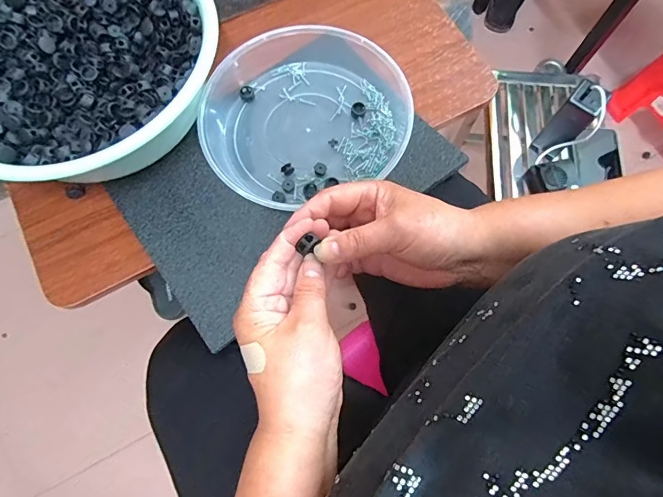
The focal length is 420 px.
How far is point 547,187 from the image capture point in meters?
0.70

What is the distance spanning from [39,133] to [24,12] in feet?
0.51

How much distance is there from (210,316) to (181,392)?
9.0cm

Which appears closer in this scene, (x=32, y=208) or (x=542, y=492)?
(x=542, y=492)

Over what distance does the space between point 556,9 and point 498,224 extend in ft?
4.73

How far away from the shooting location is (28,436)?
102.6cm

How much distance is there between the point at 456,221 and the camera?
0.955 ft

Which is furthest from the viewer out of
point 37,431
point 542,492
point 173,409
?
point 37,431

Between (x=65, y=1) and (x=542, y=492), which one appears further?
(x=65, y=1)

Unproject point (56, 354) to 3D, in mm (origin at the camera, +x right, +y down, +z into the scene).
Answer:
(-735, 284, 1123)

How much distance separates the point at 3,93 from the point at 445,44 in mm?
525

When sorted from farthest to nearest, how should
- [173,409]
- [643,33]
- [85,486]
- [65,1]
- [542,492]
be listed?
[643,33]
[85,486]
[65,1]
[173,409]
[542,492]

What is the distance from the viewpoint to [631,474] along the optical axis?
14.8cm

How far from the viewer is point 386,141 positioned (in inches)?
18.83

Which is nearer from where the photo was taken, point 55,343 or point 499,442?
point 499,442

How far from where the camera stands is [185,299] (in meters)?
0.44

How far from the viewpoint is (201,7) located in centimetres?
46.1

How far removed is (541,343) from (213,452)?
0.35m

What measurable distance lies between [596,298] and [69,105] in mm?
528

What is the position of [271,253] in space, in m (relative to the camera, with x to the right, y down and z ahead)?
(-0.040, 0.004, 0.281)

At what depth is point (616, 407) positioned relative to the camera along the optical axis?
0.531 ft

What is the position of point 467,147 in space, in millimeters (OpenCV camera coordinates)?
(337, -250, 1032)

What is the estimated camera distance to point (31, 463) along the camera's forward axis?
3.273ft
